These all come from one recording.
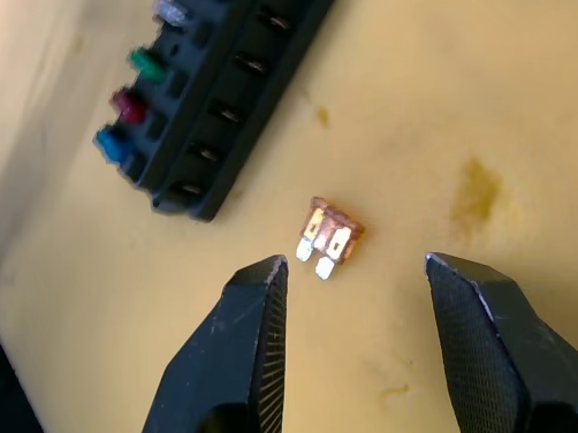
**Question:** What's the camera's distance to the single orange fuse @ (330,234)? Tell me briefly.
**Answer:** It's roughly 126mm from the lens.

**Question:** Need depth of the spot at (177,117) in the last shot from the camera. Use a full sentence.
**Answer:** The spot at (177,117) in the last shot sits about 144mm away.

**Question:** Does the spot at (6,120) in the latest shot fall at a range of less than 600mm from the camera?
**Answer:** Yes

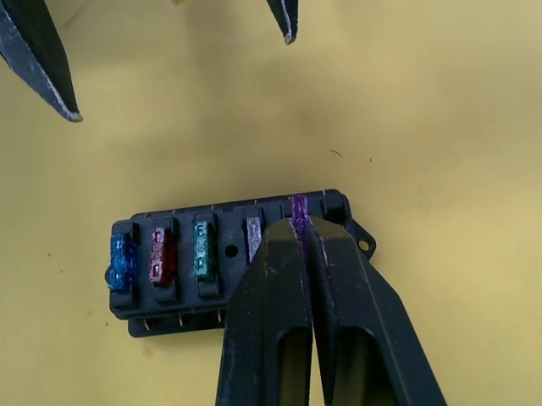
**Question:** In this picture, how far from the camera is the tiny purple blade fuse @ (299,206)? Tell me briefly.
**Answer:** It's 101mm away.

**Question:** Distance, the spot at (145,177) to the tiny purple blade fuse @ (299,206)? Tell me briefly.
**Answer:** Approximately 90mm.

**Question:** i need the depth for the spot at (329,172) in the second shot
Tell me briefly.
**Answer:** Approximately 156mm.

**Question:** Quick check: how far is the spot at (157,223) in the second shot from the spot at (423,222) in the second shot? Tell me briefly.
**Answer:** 111mm

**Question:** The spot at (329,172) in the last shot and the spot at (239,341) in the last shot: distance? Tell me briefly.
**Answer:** approx 110mm

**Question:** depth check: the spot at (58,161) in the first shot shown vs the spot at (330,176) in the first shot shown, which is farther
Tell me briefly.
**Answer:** Farther: the spot at (58,161) in the first shot shown

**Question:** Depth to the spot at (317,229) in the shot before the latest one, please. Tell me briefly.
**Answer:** 130mm or so.

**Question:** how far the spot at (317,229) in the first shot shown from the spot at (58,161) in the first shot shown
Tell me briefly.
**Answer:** Somewhere around 201mm.

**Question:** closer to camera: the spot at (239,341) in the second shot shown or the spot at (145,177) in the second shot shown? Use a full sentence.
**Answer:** The closer one is the spot at (239,341) in the second shot shown.

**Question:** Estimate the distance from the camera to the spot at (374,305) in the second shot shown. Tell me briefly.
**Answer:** Its depth is about 63mm.

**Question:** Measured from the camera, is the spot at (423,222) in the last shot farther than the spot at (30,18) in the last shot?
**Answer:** Yes

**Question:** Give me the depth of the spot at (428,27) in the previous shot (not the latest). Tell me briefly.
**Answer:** Approximately 121mm.

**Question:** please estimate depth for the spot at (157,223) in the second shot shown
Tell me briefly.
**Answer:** Approximately 126mm.

